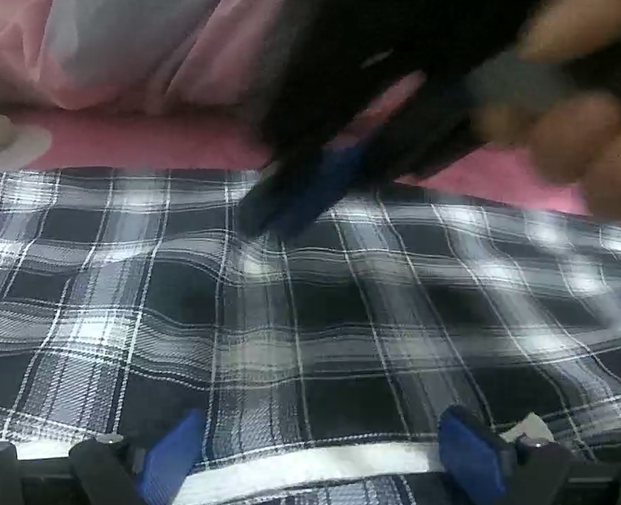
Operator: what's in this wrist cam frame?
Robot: A dark plaid cloth is spread over pink bedding, with blue-padded gripper jaws at the bottom edge and a hand holding a blurry black and blue device above.
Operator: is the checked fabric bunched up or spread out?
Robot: Spread out, slightly wrinkled
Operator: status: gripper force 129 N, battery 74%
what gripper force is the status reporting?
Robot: The gripper force is 129 N.
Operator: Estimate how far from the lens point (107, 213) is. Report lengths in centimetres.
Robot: 25.1 centimeters
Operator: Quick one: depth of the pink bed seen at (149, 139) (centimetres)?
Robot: 34.4 centimeters
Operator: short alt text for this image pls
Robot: Gripper view of checked fabric on pink bedding
